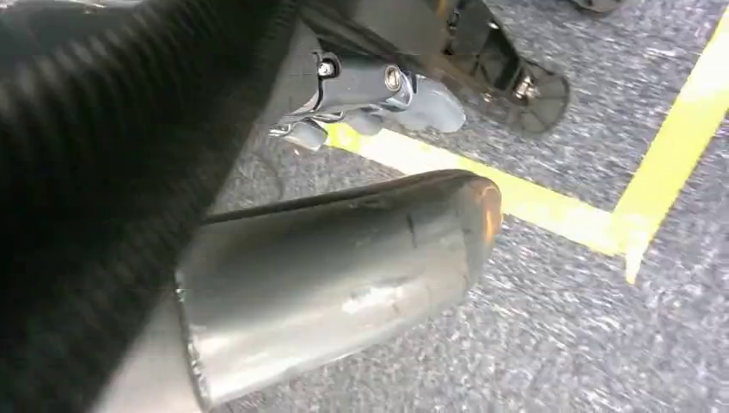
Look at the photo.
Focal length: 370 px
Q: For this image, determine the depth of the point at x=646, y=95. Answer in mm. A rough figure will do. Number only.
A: 494
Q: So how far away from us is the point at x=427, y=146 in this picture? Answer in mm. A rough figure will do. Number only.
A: 609
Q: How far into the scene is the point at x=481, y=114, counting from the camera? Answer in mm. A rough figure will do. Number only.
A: 572
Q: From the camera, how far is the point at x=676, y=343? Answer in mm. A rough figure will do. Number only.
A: 513
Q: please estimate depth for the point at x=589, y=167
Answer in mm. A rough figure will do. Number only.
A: 529
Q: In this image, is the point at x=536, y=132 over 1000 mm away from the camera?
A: No.
